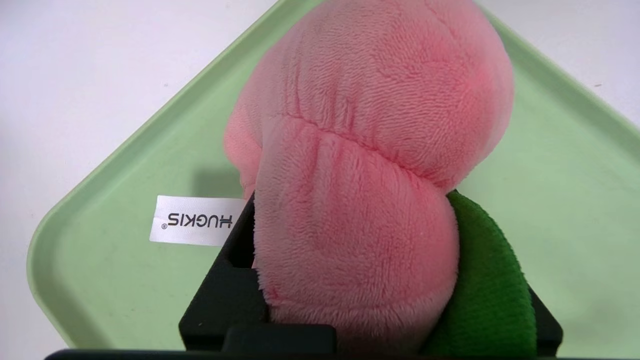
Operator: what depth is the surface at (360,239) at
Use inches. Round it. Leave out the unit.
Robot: 3
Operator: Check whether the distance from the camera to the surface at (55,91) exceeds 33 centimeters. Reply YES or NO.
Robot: NO.
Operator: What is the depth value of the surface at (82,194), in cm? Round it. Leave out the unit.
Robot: 18
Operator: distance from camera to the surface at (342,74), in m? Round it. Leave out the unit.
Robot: 0.08
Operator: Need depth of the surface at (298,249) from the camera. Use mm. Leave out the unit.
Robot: 73
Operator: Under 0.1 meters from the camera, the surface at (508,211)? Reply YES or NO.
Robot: NO.
